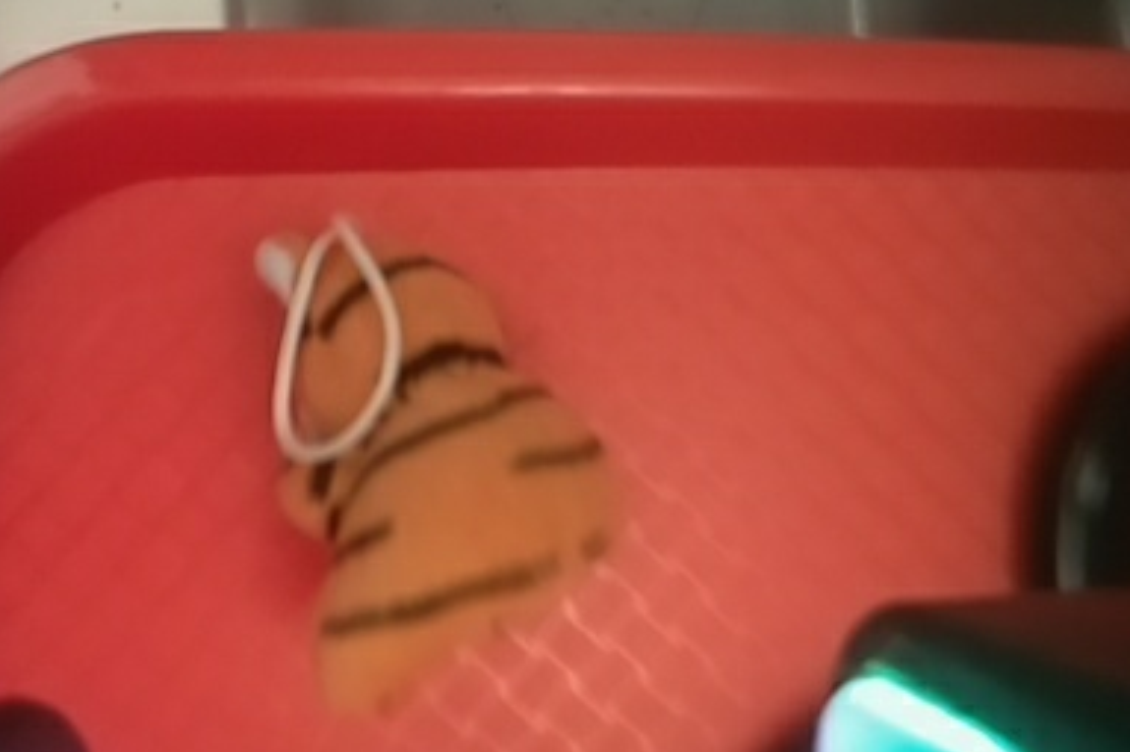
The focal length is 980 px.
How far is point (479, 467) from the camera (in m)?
0.115
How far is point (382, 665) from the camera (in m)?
0.116
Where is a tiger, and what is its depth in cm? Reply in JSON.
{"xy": [470, 508], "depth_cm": 11.3}
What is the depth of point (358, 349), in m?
0.123
